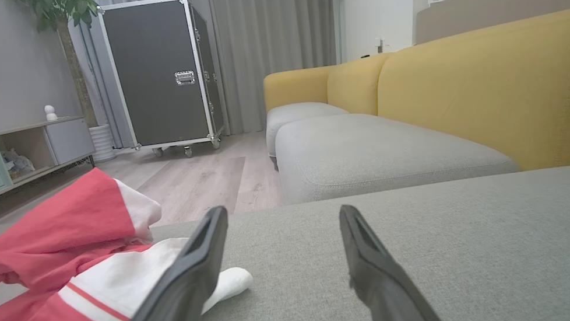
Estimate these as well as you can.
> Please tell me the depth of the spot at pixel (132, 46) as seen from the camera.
240.7 cm.
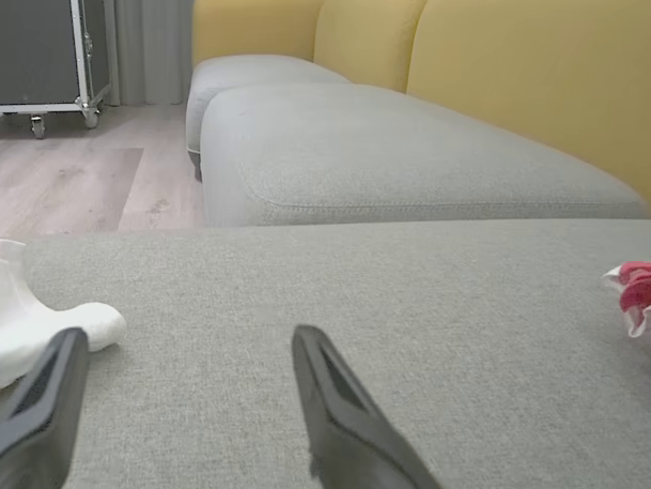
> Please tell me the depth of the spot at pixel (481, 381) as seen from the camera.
28.3 cm.
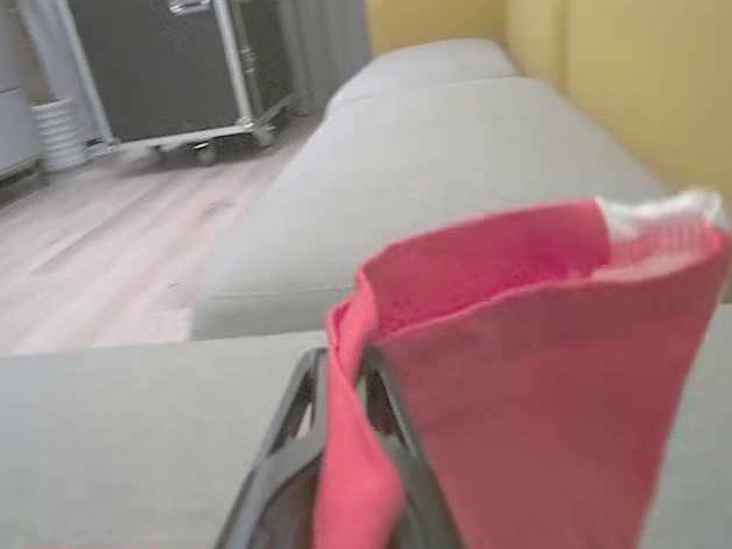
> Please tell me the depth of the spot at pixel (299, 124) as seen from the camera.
327.2 cm.
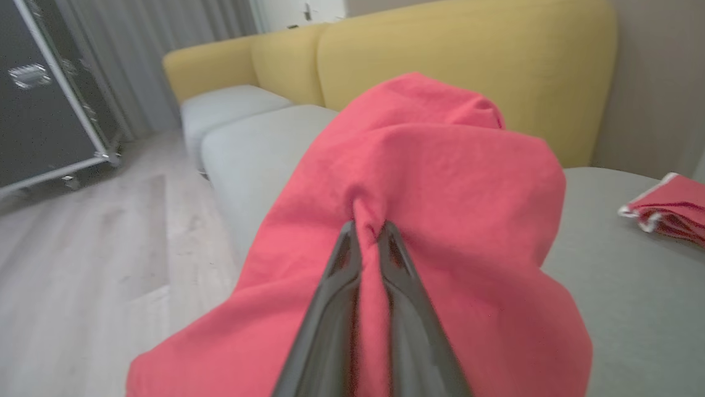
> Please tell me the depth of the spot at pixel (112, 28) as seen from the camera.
258.7 cm.
